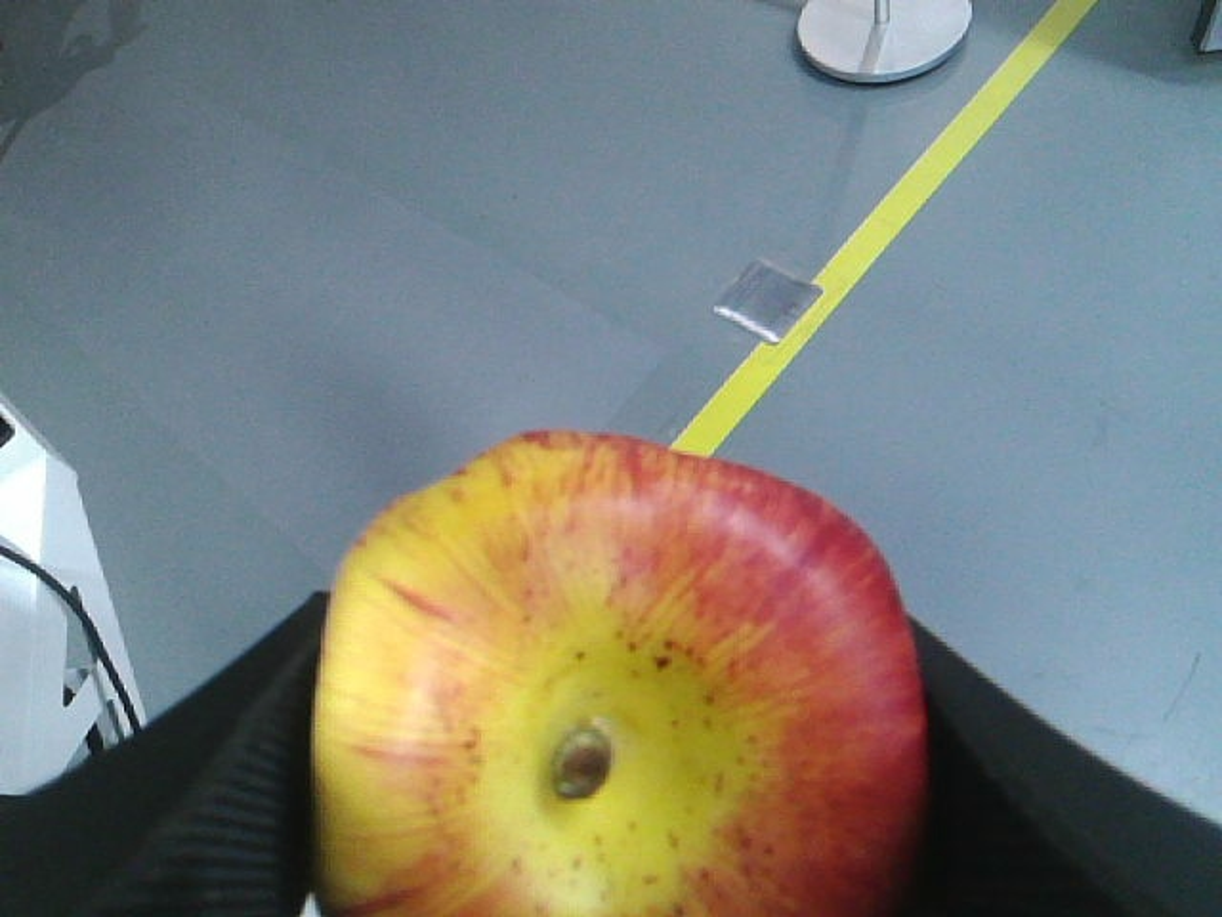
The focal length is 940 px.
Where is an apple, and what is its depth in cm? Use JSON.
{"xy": [621, 679], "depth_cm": 9.9}
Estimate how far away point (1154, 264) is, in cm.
127.4
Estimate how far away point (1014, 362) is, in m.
1.241
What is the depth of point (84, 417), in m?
1.563
